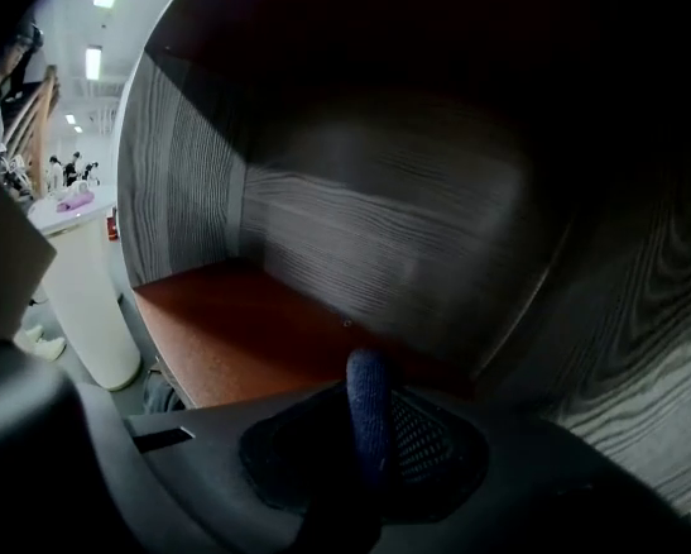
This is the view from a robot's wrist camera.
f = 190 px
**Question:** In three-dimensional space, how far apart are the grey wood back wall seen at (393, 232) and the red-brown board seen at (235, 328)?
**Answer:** 140 mm

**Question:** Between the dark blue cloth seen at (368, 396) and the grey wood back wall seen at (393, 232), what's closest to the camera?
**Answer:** the dark blue cloth

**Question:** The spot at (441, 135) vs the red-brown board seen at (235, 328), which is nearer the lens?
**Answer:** the spot at (441, 135)

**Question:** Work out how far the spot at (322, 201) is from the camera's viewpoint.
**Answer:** 159 mm

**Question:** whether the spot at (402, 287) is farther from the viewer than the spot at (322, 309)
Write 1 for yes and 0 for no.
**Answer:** 0

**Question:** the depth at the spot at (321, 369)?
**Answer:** 124 mm

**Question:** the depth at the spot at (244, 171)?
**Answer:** 192 mm

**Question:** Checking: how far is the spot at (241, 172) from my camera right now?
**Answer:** 191 mm

